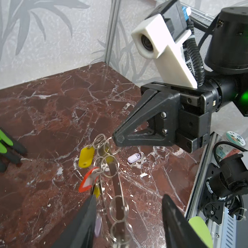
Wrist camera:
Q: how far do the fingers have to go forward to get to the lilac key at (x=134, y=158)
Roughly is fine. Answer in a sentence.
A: Along where the gripper points, the separation between its tips and the lilac key at (x=134, y=158) is 31 cm.
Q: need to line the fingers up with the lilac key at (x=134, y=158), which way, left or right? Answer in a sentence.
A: With the gripper as reference, the lilac key at (x=134, y=158) sits to the right.
